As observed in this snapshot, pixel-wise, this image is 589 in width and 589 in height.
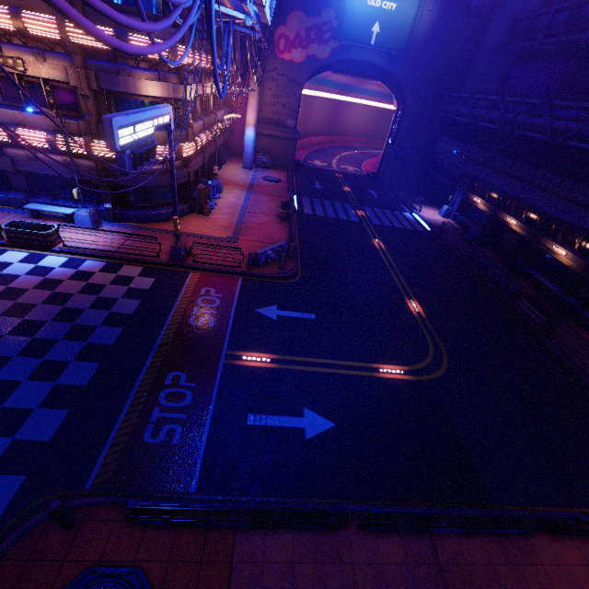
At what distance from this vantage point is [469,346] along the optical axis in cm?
1448

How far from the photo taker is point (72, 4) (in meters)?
12.7

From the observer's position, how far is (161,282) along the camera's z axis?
1464cm

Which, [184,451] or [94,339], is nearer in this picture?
[184,451]

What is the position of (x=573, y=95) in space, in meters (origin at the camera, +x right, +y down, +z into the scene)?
(23.71, -16.91, 25.00)

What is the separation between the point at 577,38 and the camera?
21.7 m

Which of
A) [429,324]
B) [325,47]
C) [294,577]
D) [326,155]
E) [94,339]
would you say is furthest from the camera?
[326,155]

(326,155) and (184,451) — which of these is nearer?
(184,451)

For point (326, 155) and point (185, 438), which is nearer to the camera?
point (185, 438)

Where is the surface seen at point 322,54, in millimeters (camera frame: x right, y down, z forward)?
(2950, -25198, 30953)

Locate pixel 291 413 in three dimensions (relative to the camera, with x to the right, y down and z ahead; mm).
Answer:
(-109, 4037, 9977)

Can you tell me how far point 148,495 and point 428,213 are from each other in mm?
32542

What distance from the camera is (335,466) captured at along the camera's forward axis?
347 inches

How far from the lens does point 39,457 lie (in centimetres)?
776

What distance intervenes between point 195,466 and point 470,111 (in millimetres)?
34668

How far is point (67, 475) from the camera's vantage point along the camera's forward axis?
7.55 meters

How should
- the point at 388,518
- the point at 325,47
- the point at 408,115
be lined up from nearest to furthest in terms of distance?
the point at 388,518 → the point at 325,47 → the point at 408,115

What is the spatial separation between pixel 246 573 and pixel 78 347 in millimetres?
9074

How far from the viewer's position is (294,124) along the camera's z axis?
114 feet

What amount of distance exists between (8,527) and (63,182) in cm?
1806

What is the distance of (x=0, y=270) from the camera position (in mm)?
13422

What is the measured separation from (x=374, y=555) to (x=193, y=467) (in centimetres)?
506

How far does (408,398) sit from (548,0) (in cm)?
3913
